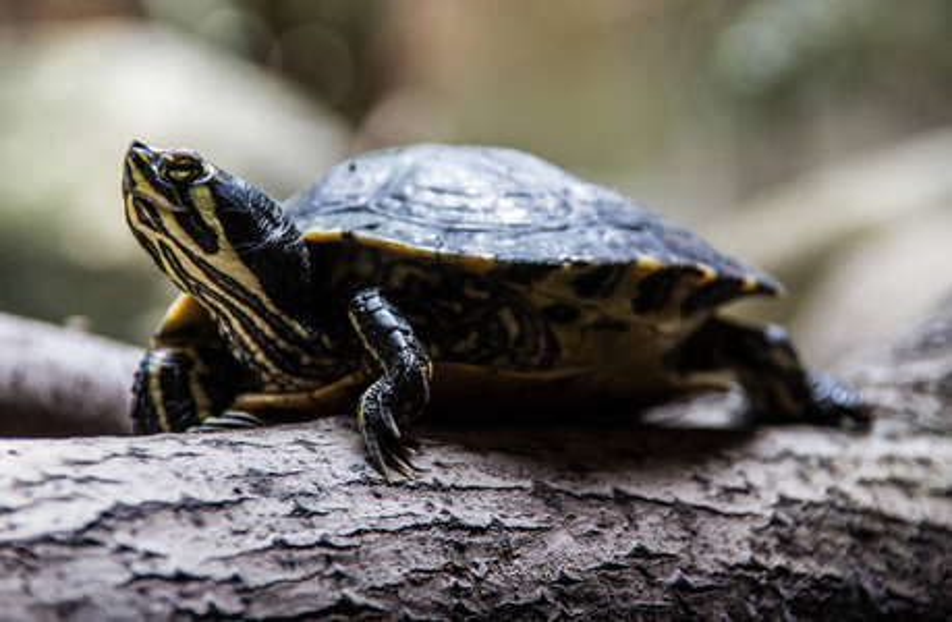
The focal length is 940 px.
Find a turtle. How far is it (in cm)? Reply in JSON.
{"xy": [440, 297], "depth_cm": 35.0}
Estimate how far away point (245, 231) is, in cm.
31.7
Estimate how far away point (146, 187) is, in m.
0.304
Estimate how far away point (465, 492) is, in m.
0.294
